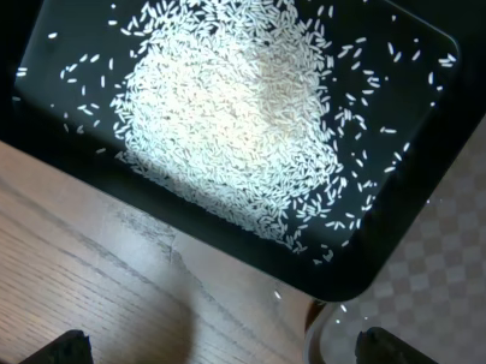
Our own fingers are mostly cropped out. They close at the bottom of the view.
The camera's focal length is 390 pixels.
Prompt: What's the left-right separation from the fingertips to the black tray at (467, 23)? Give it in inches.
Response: right 6

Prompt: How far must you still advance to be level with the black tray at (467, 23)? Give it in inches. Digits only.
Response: 7

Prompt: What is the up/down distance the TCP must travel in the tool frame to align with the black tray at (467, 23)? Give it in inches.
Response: up 3

